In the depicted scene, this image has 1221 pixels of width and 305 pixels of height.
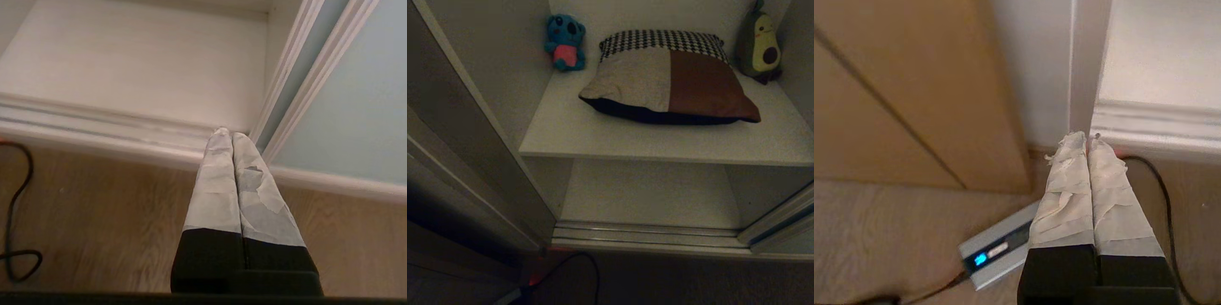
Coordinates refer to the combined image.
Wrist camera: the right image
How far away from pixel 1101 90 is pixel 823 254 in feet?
2.484

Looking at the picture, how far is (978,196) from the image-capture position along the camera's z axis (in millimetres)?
758

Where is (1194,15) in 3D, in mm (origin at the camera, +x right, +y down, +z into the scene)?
(493, -386, 808)

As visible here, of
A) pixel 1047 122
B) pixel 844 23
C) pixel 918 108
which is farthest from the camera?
pixel 1047 122

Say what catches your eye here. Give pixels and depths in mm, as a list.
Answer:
- blue light (980, 259): 641 mm

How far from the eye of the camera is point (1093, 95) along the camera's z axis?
1.790ft

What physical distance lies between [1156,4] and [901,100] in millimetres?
782

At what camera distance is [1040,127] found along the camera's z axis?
2.143 feet

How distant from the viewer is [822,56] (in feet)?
1.109

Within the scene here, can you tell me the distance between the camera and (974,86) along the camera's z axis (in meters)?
0.345

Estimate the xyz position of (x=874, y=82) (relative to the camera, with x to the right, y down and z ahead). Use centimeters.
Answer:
(-16.2, -7.9, 37.0)

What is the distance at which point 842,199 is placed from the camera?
0.803m

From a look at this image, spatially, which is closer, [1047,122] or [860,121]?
[860,121]

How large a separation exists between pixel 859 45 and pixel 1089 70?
12.39 inches

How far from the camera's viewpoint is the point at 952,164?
59.4 cm

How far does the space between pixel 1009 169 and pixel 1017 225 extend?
14.7 cm

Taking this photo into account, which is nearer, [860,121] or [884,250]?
[860,121]

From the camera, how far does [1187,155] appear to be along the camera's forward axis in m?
0.704
